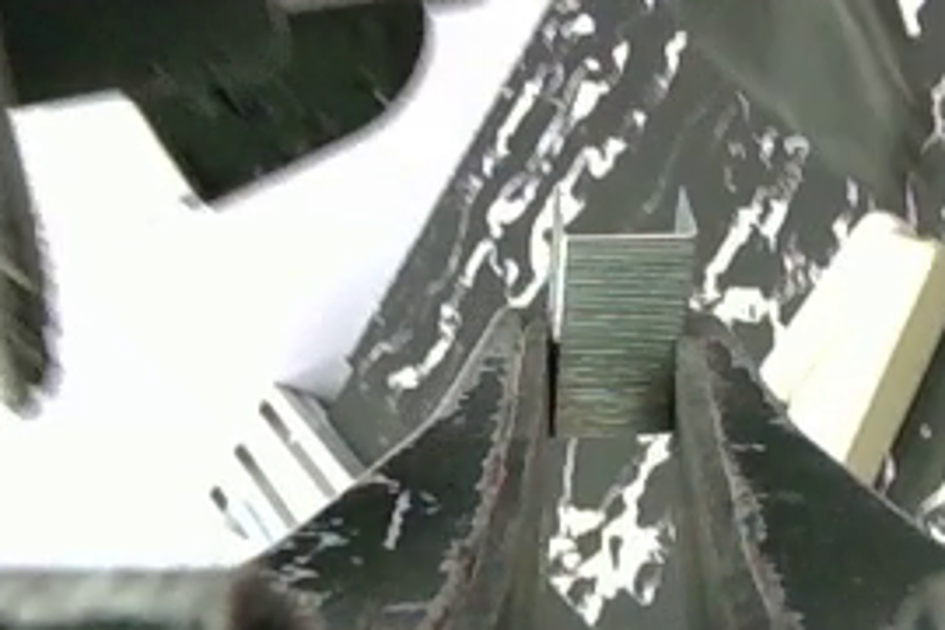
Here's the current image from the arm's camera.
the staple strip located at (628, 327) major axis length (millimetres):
20
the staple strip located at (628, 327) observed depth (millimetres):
132
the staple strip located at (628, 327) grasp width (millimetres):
13
